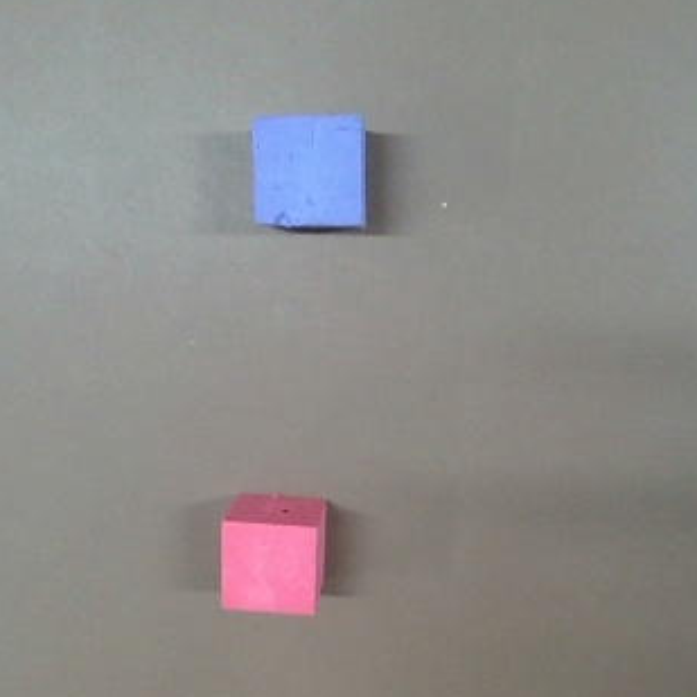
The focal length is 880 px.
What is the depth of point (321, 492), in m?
0.594
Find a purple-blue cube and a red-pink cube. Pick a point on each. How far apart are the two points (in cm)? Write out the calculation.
Purple-blue cube: pixel (307, 161), depth: about 48.7 cm
Red-pink cube: pixel (274, 535), depth: about 54.3 cm
Difference in the image plane: about 21.5 cm
Depth difference = 54.3 - 48.7 = 5.6 cm
Straight-line distance = sqrt(difference in the image plane^2 + depth difference^2) = sqrt(21.5^2 + 5.6^2) = 22.2 cm
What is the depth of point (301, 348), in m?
0.572
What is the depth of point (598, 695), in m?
0.620
